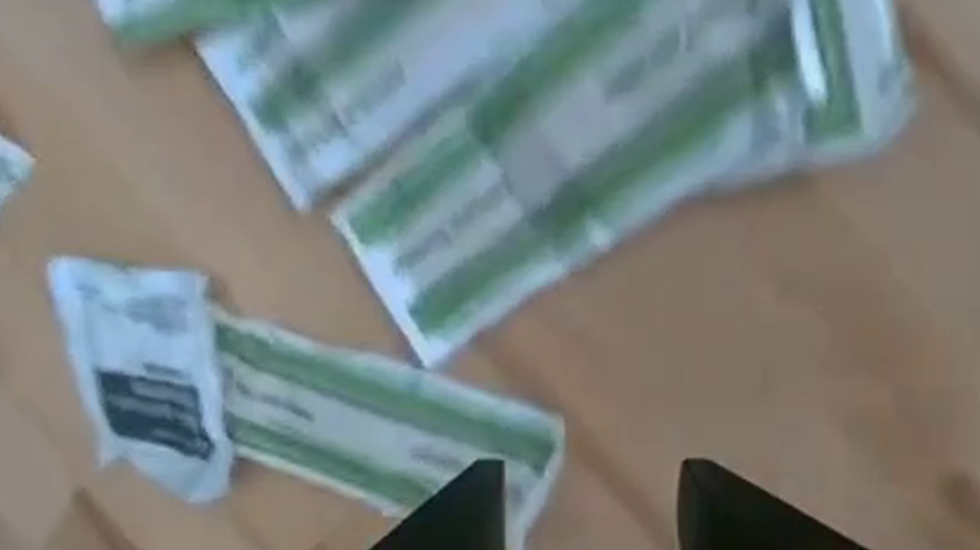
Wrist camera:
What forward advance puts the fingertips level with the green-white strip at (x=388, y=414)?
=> 42 mm
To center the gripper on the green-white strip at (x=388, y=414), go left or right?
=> Left
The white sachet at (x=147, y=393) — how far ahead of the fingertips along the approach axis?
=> 68 mm
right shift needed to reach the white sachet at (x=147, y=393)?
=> No
